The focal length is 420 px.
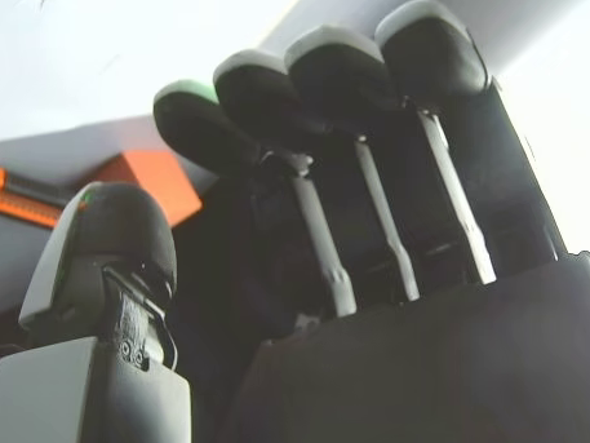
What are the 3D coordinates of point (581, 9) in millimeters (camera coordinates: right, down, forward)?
(217, -162, 302)

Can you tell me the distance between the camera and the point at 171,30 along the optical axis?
0.749ft

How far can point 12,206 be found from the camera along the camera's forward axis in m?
0.29

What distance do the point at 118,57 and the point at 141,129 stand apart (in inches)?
4.00

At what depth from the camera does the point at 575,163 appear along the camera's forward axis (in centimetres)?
33.8

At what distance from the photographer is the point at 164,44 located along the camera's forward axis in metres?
0.24

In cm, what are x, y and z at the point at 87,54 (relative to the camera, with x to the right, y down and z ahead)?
(-9.5, -7.7, 21.4)

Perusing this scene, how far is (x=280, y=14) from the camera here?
0.895 feet

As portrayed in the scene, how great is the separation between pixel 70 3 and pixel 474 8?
302 mm

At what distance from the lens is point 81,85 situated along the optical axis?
0.23 metres

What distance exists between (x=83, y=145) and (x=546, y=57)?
35.0cm

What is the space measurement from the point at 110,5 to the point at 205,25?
58 mm

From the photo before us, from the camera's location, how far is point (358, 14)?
1.107 feet

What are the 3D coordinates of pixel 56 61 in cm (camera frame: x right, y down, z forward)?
(-10.6, -7.2, 20.9)

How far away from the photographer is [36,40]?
0.19m

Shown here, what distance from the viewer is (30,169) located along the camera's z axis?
0.30 meters
